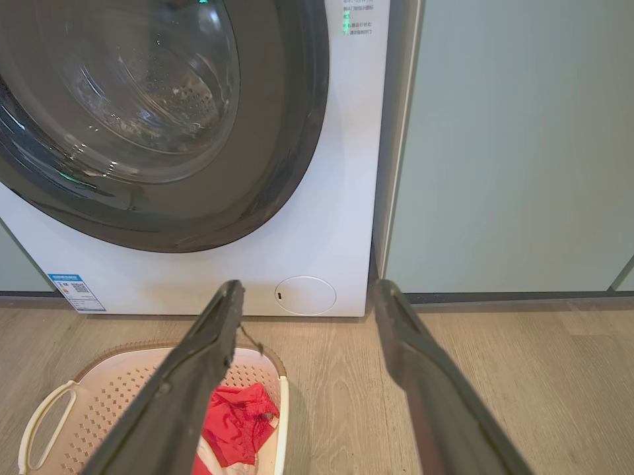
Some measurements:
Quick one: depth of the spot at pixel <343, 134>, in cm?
about 40.4 cm
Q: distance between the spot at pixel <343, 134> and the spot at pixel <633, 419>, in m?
about 0.624 m
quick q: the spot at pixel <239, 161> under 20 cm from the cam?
no
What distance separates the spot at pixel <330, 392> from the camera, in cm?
about 54.9 cm
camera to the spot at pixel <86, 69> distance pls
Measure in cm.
about 37.7 cm
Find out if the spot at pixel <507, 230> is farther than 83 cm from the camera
no
